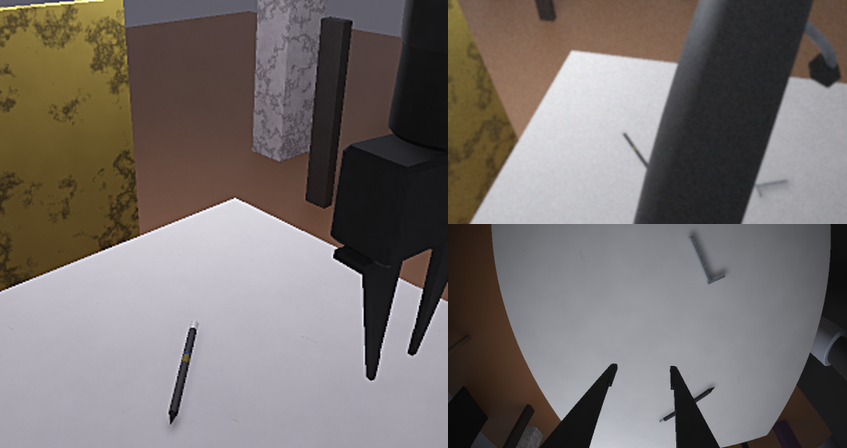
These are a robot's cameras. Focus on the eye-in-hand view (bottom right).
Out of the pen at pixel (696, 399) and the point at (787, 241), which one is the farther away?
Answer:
the pen at pixel (696, 399)
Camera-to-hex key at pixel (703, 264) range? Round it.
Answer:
18 cm
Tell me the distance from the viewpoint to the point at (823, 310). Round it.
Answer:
35 cm
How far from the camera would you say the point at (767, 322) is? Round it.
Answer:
21 cm
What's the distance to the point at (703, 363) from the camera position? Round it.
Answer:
24 cm
